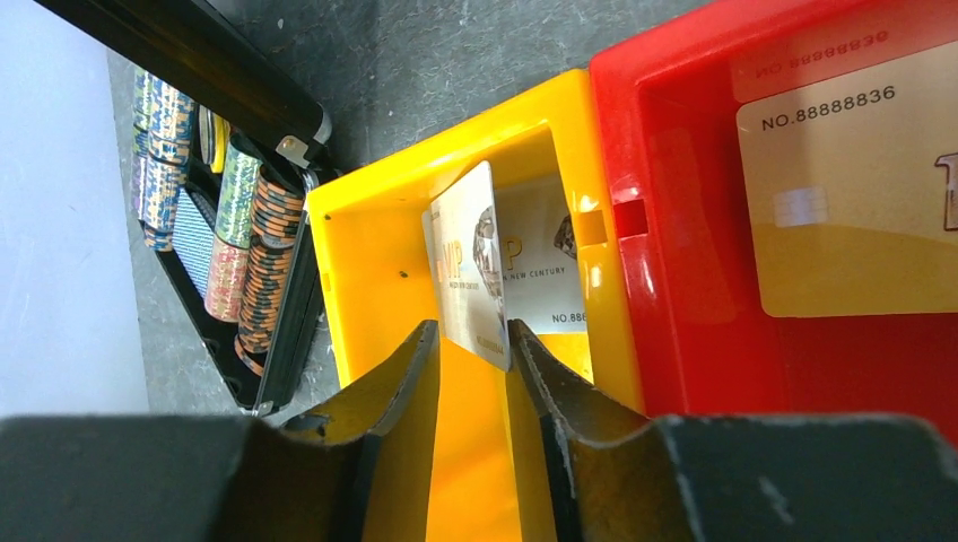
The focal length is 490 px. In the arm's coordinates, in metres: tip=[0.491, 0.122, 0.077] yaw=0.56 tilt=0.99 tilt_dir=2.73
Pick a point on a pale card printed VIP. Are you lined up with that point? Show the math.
Pale card printed VIP: at (850, 140)
Where the gripper would land if lowered vertically: (472, 328)
Gap right in the picture ≈ 0.087 m
Gap up in the picture ≈ 0.052 m
Picture right, in the arm's axes = (cos(yaw), sin(yaw)) = (cos(0.56), sin(0.56)) = (0.847, 0.531)
Picture up, in the arm's axes = (-sin(yaw), cos(yaw)) = (-0.531, 0.847)
Move = gap right * picture right + gap up * picture up = 0.087 * (0.847, 0.531) + 0.052 * (-0.531, 0.847) = (0.046, 0.090) m
Target = tip + move = (0.491, 0.122) + (0.046, 0.090) = (0.537, 0.212) m
Length of the move = sqrt(0.046^2 + 0.090^2) = 0.101 m
Lined up (within 0.02 m)? 0.101 >= 0.02, so no
